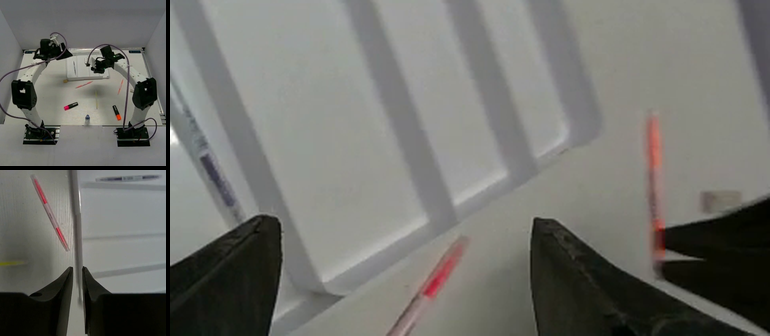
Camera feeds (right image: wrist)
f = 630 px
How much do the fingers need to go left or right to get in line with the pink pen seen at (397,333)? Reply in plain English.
I'd say 0.5in left.
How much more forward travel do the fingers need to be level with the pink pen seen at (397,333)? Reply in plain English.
About 3.3in along the axis.
